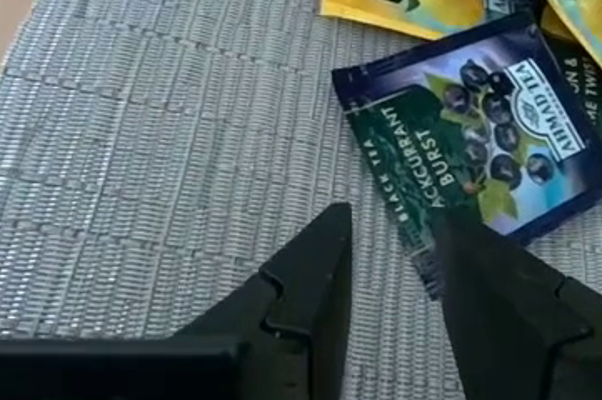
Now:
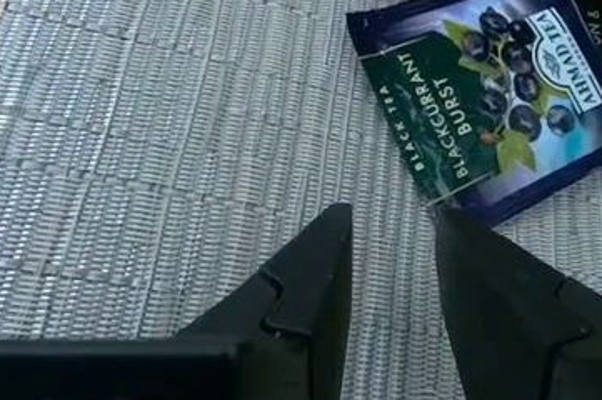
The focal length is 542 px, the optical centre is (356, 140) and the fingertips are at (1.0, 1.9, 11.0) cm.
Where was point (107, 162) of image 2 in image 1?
[101, 221]
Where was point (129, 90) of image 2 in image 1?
[122, 150]
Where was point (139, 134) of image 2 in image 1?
[132, 192]
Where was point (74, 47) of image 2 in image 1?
[69, 109]
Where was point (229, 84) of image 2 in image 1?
[219, 141]
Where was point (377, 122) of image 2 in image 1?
[362, 174]
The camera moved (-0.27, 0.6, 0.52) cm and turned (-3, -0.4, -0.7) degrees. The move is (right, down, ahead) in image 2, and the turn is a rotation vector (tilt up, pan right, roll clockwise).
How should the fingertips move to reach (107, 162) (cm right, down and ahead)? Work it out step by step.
In image 1: (101, 221)
Lens distortion: small
Without the rotation = (101, 221) rotated by (3, 0.4, 0.7) degrees = (106, 189)
Shift in y = 189 − 162 = 27 px
Pixels from centre = 189 − 140 = 49 px
Depth = (focal length × move down − pixels from centre × move ahead) / shift = (542 × 0.6 − 49 × 0.52) / 27 = (325.2 − 25.48) / 27 = 299.72 / 27 = 11.1 cm
Right of the camera = (x − centre x) × depth / focal length = (107 − 356) × 11.1 / 542 = -5.1 cm
Down from the camera = (y − centre y) × depth / focal length = (162 − 140) × 11.1 / 542 = 0.5 cm
From the fingertips = (right, down, depth) − fingertips = (-5.1, 0.5, 11.1) − (1.0, 1.9, 11.0) = (-6.1, -1.4, 0.1) cm
If I closed now, would that point be between the fingertips? no
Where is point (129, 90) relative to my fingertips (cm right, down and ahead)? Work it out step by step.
In image 1: (122, 150)
Lens distortion: small
Without the rotation = (122, 150) rotated by (3, 0.4, 0.7) degrees = (126, 119)
Shift in y = 119 − 90 = 29 px
Pixels from centre = 119 − 140 = -21 px
Depth = (focal length × move down − pixels from centre × move ahead) / shift = (542 × 0.6 − (-21) × 0.52) / 29 = (325.2 − (-10.92)) / 29 = 336.12 / 29 = 11.6 cm
Right of the camera = (x − centre x) × depth / focal length = (129 − 356) × 11.6 / 542 = -4.9 cm
Down from the camera = (y − centre y) × depth / focal length = (90 − 140) × 11.6 / 542 = -1.1 cm
From the fingertips = (right, down, depth) − fingertips = (-4.9, -1.1, 11.6) − (1.0, 1.9, 11.0) = (-5.9, -3.0, 0.6) cm
If I closed now, would that point be between the fingertips? no
